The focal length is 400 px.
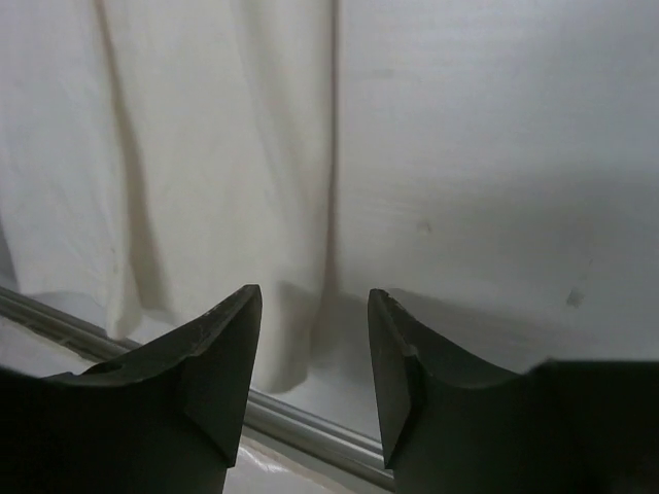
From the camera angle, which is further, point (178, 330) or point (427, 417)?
point (178, 330)

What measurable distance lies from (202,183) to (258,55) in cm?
6.4

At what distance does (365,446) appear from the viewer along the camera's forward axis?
196 mm

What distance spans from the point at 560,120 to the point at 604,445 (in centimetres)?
10.5

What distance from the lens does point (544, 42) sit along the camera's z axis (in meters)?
0.106

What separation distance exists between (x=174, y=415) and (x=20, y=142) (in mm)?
259

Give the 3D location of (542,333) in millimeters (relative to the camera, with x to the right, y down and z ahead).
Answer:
(71, 27, 135)

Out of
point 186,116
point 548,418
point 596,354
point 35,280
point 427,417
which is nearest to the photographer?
point 548,418

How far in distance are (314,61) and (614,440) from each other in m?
0.137

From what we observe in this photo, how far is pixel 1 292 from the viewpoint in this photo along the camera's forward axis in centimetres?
34.4

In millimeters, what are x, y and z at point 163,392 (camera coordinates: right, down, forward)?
(-27, 23, 66)

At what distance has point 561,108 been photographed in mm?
110

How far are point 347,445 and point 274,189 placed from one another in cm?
13.2

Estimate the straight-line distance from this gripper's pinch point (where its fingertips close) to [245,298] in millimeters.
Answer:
28

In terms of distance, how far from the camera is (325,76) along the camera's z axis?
0.138 m

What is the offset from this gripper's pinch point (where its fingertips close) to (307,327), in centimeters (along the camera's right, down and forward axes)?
(-0.4, 1.7, 3.4)

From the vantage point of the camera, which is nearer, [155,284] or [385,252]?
[385,252]

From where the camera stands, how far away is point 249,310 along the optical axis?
0.133m

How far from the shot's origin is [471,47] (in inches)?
4.52

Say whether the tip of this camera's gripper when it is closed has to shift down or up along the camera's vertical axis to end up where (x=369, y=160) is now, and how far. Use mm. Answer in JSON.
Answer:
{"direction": "up", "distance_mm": 49}

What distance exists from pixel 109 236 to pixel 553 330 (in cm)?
22.8

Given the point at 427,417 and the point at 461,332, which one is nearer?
the point at 427,417

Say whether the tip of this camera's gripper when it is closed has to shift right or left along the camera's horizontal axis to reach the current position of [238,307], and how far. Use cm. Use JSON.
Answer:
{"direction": "left", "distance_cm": 2.1}

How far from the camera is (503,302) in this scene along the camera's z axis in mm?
137

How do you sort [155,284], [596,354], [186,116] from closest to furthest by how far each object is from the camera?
1. [596,354]
2. [186,116]
3. [155,284]

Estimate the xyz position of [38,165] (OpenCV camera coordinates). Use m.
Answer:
(-0.179, -0.054, 0.245)

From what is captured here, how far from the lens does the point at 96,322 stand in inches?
11.09
